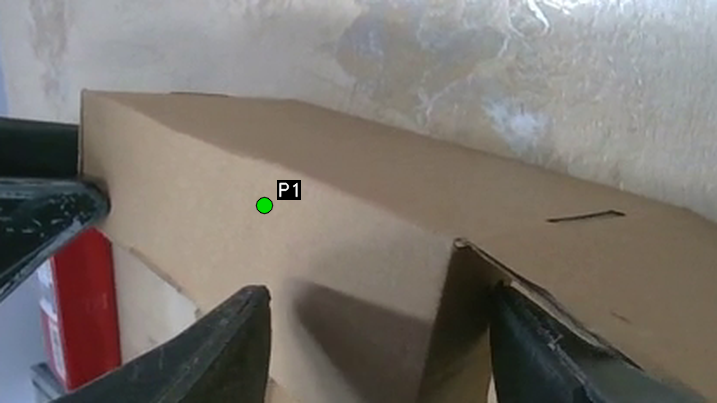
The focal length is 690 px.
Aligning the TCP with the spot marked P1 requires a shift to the left.
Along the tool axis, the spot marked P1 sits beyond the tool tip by 0.022 meters.
